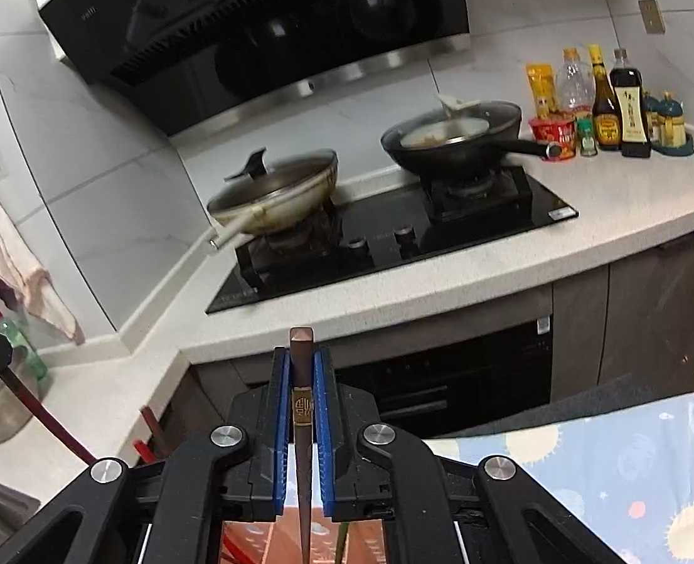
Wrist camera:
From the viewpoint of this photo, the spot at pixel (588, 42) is 837 mm away.
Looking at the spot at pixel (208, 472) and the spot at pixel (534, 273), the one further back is the spot at pixel (534, 273).
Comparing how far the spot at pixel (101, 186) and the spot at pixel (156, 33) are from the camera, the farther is the spot at pixel (101, 186).
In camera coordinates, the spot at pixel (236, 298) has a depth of 773 mm.
